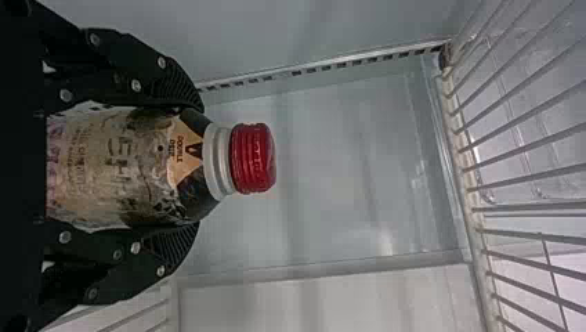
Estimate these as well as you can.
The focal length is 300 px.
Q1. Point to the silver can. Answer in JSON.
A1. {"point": null}

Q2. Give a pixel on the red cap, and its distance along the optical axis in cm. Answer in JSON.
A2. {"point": [253, 159], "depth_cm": 13.1}

